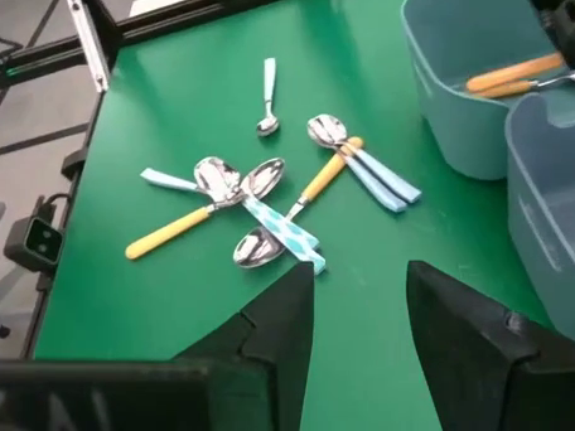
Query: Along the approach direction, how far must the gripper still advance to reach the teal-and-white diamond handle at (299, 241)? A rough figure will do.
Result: Around 25 centimetres to go.
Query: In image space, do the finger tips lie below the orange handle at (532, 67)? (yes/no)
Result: Yes.
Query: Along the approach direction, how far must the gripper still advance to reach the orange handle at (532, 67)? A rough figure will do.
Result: Around 36 centimetres to go.
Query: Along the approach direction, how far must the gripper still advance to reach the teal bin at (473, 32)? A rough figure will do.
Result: Around 37 centimetres to go.
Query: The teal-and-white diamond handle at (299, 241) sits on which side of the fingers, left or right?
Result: Should be left.
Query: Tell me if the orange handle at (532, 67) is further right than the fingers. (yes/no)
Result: Yes
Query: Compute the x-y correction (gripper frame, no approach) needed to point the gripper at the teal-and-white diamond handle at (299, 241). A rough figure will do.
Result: Move 3 centimetres to the left and 11 centimetres down.
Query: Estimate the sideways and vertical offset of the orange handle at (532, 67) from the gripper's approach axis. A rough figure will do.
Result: To center the orange handle at (532, 67) on the tool axis, the gripper moves 21 centimetres to the right and 5 centimetres up.
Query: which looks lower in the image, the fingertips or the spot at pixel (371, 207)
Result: The fingertips are lower in the image.
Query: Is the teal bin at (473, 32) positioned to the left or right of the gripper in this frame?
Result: Right, as far as I can tell.
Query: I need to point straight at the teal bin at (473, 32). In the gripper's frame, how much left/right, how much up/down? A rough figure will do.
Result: In the end effector's frame, pointing the fingers straight at the teal bin at (473, 32) calls for a shift of 15 centimetres to the right and 8 centimetres up.
